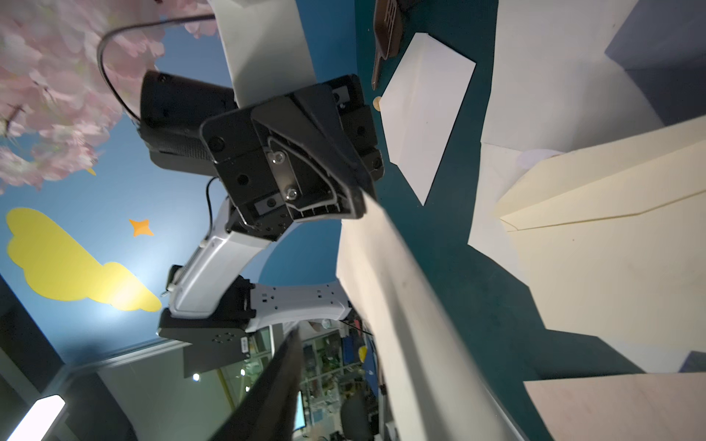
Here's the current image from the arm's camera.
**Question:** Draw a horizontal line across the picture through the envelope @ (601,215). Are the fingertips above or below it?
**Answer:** Below

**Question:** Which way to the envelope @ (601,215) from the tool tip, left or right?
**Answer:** Right

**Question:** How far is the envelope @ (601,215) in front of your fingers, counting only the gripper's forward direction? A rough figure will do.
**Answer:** 10 centimeters

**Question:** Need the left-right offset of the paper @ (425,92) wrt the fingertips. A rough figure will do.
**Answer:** 10 centimeters right

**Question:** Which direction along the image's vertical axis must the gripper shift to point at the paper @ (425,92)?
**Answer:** Up

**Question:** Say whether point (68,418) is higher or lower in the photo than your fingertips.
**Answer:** Lower

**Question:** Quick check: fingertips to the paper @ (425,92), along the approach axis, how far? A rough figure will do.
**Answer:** 34 centimeters

